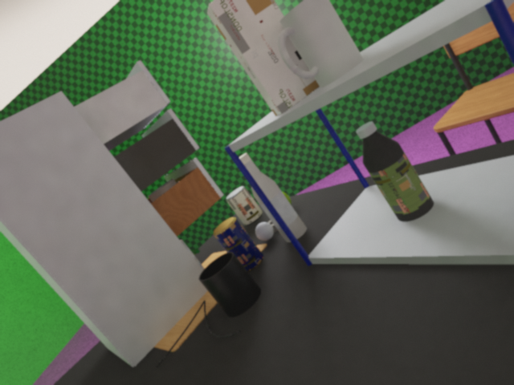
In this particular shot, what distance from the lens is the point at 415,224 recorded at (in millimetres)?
623

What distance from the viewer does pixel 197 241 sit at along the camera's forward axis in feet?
14.41

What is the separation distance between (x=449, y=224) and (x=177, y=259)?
61.3 centimetres

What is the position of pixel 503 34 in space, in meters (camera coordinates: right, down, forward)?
(0.201, -0.129, 0.315)

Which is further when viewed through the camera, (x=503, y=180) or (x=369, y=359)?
(x=503, y=180)

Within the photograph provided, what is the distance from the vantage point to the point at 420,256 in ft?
1.79

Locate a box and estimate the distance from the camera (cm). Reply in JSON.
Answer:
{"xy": [260, 50], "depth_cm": 56.4}

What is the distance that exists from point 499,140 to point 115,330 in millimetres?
2148

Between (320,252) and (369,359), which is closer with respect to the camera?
(369,359)

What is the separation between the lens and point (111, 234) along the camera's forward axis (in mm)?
864

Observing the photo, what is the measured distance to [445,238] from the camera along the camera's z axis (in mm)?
545

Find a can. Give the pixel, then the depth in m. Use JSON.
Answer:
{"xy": [244, 205], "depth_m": 1.222}

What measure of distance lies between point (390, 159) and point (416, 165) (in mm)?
283

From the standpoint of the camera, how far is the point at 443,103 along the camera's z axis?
138.58 inches

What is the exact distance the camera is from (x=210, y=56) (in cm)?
366.9

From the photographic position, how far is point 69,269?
0.81 metres

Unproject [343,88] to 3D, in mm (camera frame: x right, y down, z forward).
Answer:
(102, -123, 458)

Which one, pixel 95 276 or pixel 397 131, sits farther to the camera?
pixel 397 131

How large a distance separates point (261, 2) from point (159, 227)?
56.8 centimetres
